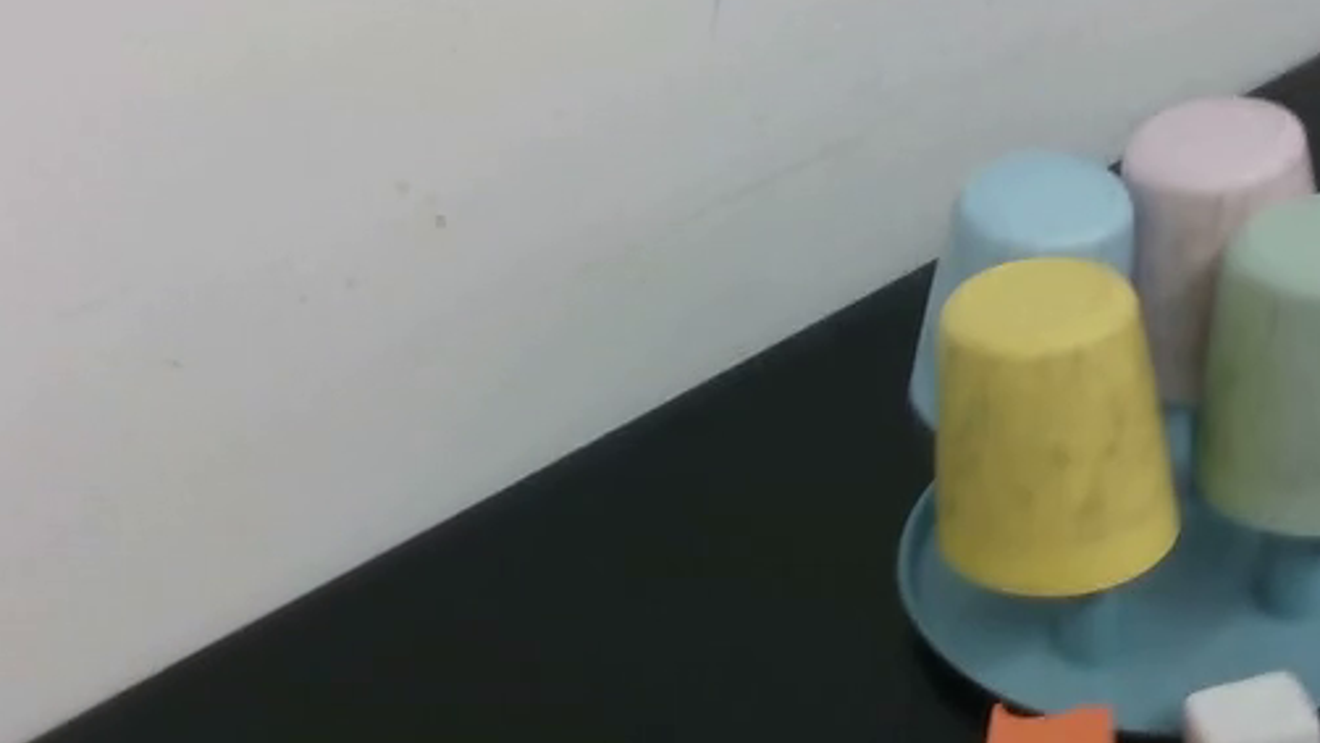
What gripper opening do I need for the yellow cup at column 1058, row 502? Tell me briefly.
Answer:
My estimate is 6.9 cm.
longest dimension the yellow cup at column 1058, row 502
Tell me briefly.
Answer:
About 10.6 cm.
Give me the depth of the yellow cup at column 1058, row 502. Tell me briefly.
Answer:
Maybe 49.7 cm.
